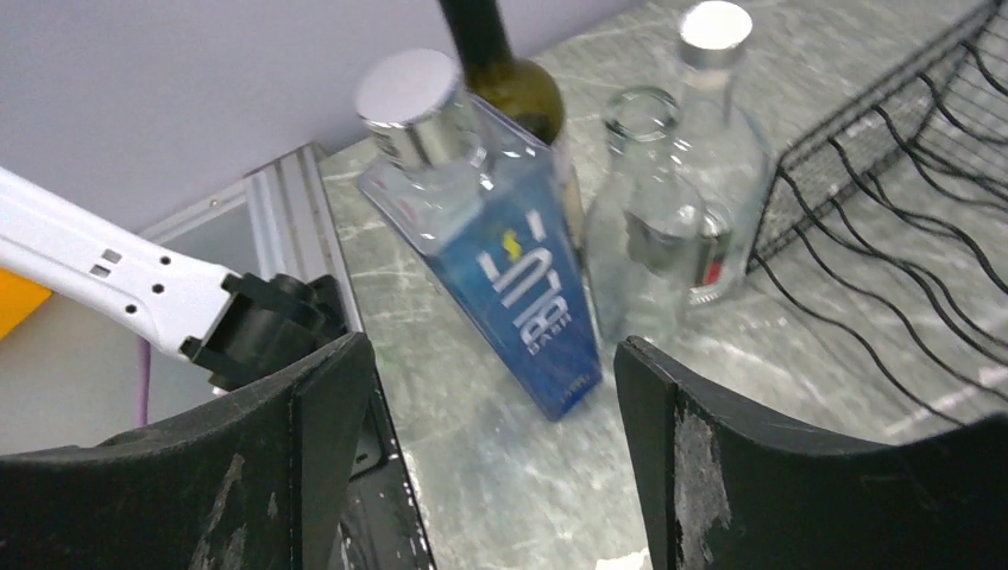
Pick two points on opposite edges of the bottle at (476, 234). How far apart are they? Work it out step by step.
Real span ≈ 5.9 cm
Edge pixels: (432, 271), (552, 172)
Span in the image = √((552 - 432)² + (271 - 172)²) = 156 px
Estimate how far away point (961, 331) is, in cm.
37.2
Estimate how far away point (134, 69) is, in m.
0.48
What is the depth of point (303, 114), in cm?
58.6
